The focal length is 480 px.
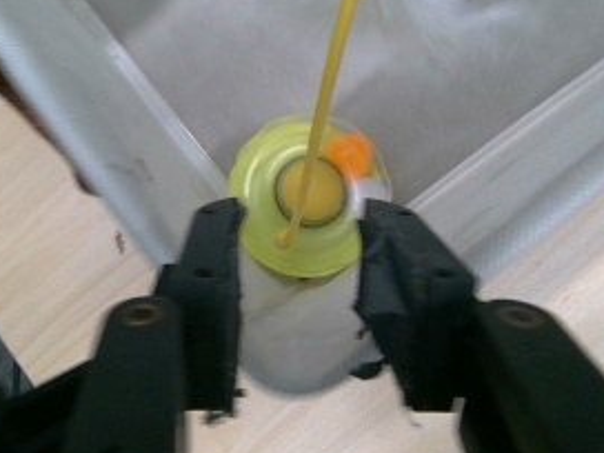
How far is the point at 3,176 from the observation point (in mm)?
326

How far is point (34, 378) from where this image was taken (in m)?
0.323

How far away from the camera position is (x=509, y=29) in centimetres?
30.1

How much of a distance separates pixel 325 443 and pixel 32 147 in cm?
28.4

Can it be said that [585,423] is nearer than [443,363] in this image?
Yes

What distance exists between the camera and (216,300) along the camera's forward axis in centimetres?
7.6

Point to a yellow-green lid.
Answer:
(311, 203)

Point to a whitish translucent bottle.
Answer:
(294, 334)

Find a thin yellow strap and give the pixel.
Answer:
[338, 63]

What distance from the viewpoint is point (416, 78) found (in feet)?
0.996

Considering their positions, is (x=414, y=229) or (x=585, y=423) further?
(x=414, y=229)

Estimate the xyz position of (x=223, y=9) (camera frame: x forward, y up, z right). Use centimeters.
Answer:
(30.9, 14.2, -5.2)

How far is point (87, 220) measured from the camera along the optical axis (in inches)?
12.70

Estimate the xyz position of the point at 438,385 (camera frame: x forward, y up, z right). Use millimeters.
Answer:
(83, -26, 22)

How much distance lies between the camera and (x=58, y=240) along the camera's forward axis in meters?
0.323

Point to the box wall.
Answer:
[89,105]

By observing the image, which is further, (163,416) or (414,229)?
(414,229)

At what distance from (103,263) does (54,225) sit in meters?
0.045

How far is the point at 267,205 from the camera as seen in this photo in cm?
25.4

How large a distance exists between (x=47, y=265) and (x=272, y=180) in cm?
18.4

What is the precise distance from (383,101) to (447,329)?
0.246 m
